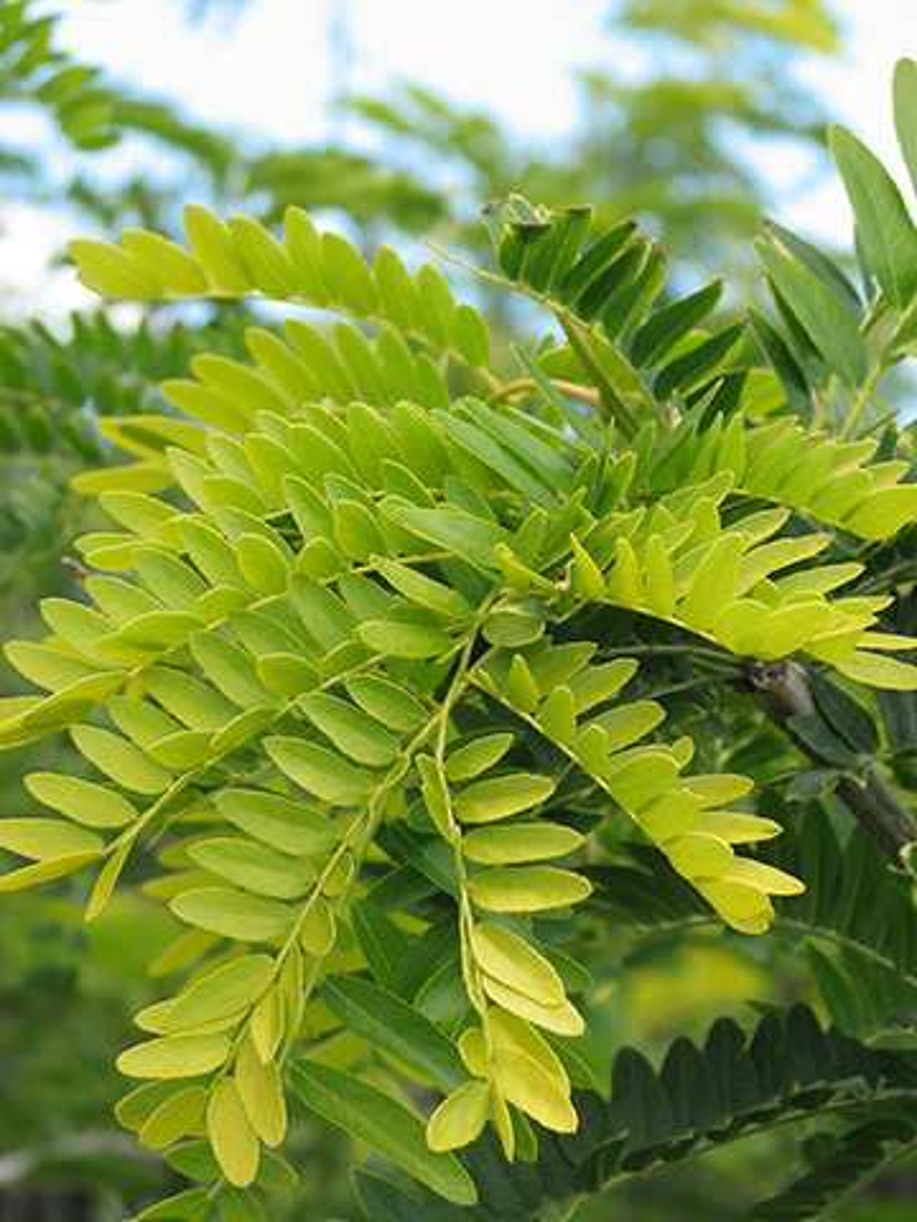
Let me know the depth of the green leaflet seen at x=380, y=1126.
a) 0.188 meters
b) 0.315 meters
c) 0.113 meters
d) 0.067 meters
b) 0.315 meters
Depth estimate for the spot at x=261, y=1001, please.
a) 0.082 meters
b) 0.315 meters
c) 0.620 meters
d) 0.160 meters
b) 0.315 meters
What's the distance from my viewpoint to the yellow-green leaflet seen at x=233, y=915?
a) 0.321 meters
b) 0.188 meters
c) 0.548 meters
a) 0.321 meters
Quick one: depth of the spot at x=250, y=586?
a) 0.351 meters
b) 0.671 meters
a) 0.351 meters
What's the straight distance from the yellow-green leaflet seen at x=233, y=915 over to the green leaflet seen at x=380, y=1126?
a) 0.166 meters
b) 0.085 meters
c) 0.044 meters
c) 0.044 meters
